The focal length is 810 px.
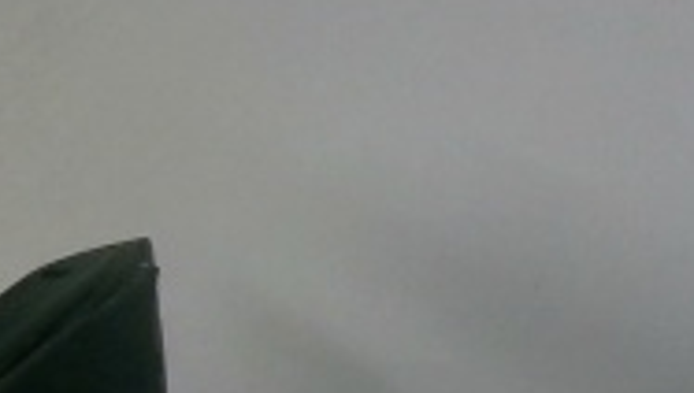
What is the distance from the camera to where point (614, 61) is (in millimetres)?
182

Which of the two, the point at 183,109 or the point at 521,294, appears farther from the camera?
the point at 183,109

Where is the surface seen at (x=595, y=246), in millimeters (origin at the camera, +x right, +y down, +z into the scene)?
(49, 10, 153)

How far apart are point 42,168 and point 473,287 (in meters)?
0.106

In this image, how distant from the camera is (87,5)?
0.233 m

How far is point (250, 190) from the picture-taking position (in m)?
0.180

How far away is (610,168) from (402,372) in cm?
6.2

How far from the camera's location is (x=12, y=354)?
0.069 meters

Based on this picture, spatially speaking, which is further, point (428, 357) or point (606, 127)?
point (606, 127)

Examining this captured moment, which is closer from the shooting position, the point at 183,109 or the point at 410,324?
the point at 410,324

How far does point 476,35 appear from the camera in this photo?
0.197m

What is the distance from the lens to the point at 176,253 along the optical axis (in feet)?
0.569

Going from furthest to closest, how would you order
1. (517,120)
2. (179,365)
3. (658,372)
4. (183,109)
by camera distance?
(183,109), (517,120), (179,365), (658,372)

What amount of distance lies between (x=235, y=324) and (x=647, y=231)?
8.2 centimetres

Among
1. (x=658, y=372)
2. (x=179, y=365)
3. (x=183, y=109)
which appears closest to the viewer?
(x=658, y=372)

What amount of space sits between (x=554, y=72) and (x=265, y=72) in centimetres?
7.0

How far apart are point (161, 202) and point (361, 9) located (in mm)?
72

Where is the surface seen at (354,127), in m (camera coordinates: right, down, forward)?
(0.002, -0.015, 0.185)

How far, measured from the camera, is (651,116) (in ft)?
0.557

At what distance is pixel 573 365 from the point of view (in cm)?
13.9

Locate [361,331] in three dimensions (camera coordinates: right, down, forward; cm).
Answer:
(0.3, 2.6, 15.2)

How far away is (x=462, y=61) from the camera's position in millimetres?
192

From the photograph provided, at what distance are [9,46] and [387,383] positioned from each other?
0.147 metres
